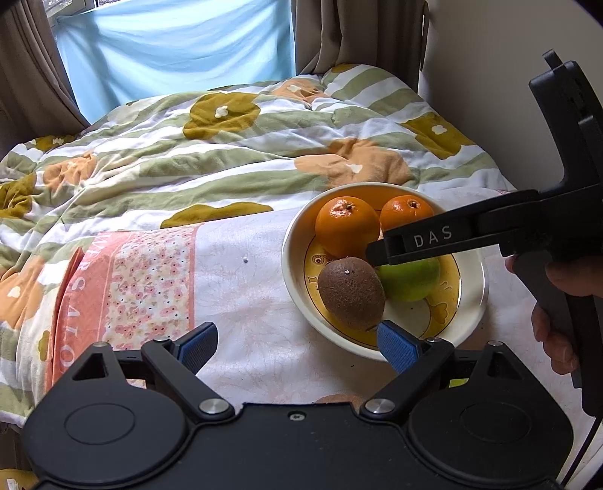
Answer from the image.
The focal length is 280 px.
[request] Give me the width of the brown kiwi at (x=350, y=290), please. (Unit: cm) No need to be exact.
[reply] 5 cm
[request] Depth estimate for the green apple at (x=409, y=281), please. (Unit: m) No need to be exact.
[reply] 0.22 m
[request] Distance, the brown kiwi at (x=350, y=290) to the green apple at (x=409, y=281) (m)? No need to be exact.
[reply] 0.05 m
